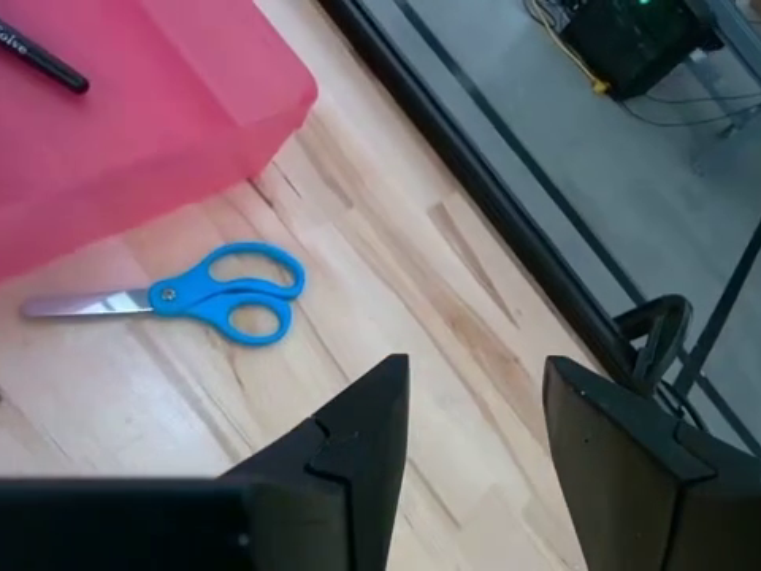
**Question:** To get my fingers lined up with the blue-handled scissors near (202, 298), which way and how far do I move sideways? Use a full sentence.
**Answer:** The horizontal offset in the image from the tool tip to the blue-handled scissors near (202, 298) is 12.4 cm left.

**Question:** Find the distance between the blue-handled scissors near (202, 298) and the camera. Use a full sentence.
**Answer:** The estimated depth of the blue-handled scissors near (202, 298) from the camera is 25.4 cm.

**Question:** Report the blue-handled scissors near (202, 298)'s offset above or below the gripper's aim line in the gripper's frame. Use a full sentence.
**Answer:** For the arm to point straight at the blue-handled scissors near (202, 298), its up/down shift in the gripper's own frame is 3.9 cm down.

